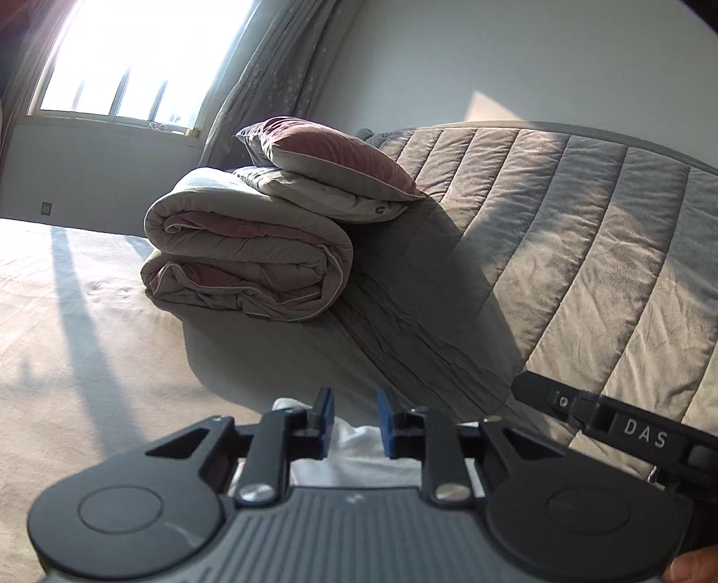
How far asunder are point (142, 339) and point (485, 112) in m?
1.04

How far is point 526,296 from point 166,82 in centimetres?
249.9

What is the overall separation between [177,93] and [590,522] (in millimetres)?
2629

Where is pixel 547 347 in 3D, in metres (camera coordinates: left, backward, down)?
(-0.309, -0.474, 0.052)

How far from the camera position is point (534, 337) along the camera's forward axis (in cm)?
50.0

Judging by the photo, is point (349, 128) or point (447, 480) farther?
point (349, 128)

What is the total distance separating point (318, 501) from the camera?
5.7 cm

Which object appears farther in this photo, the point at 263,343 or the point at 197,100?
the point at 197,100

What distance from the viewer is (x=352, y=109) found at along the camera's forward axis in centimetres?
153.8

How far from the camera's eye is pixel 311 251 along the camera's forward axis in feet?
2.56

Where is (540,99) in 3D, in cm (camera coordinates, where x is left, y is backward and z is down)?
(-49.1, -65.0, -57.2)

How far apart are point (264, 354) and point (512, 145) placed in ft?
2.36

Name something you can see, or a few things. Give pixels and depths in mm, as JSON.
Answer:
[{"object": "quilted headboard", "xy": [584, 251], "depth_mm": 477}, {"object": "bed", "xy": [90, 341], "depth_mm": 433}]

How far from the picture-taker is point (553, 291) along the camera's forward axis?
499mm

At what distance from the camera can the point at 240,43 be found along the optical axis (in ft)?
5.26

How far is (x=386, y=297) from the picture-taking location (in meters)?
0.81

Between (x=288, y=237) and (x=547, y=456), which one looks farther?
(x=288, y=237)

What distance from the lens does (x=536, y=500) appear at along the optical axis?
0.172ft
